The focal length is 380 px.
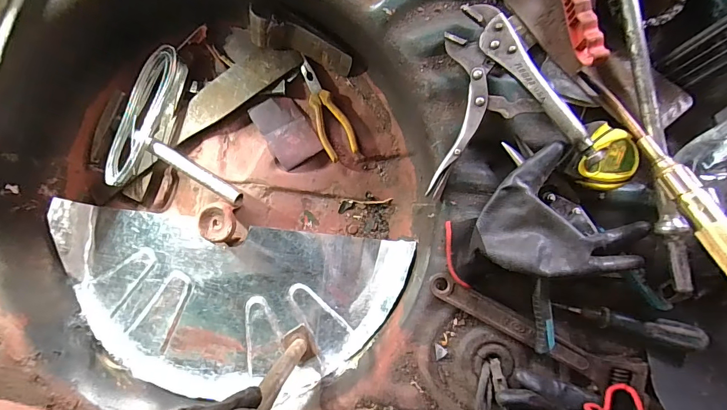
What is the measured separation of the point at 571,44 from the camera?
1.358ft

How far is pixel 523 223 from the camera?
1.318 ft

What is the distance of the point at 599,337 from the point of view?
16.99 inches

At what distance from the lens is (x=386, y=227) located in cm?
60.1

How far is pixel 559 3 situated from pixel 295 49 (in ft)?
1.164

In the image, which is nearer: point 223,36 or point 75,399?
point 75,399

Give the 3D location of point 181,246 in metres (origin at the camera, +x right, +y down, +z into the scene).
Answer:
(-0.282, 0.064, 0.592)

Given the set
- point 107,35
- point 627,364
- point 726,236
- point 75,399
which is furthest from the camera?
point 107,35

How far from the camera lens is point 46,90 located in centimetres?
54.9

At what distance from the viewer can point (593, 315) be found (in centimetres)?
42.0

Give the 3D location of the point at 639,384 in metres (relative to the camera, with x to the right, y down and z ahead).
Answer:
(0.299, 0.195, 0.414)

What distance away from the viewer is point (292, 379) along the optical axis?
56.6 cm

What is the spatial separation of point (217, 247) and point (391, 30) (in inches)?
15.65

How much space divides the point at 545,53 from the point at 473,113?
0.108m

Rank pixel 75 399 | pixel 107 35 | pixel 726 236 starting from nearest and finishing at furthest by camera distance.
pixel 726 236 → pixel 75 399 → pixel 107 35

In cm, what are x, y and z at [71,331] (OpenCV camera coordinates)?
(-43.1, 18.7, 56.4)

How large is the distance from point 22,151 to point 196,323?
355 mm

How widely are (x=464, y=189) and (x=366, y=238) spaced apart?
0.195 metres

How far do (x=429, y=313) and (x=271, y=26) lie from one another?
1.440 ft

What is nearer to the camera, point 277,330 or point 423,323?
point 423,323

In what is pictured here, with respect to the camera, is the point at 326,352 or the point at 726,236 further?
the point at 326,352

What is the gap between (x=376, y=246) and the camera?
0.587 meters

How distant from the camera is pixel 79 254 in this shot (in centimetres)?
60.1
